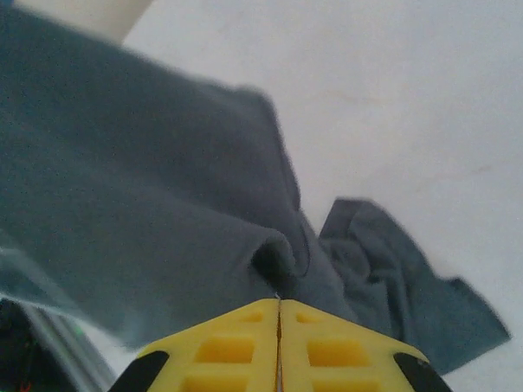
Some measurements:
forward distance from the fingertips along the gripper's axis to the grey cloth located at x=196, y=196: 5cm
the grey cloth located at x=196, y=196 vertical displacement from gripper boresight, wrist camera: Up 1cm
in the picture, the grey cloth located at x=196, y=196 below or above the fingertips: Above
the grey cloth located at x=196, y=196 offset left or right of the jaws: Left 3cm
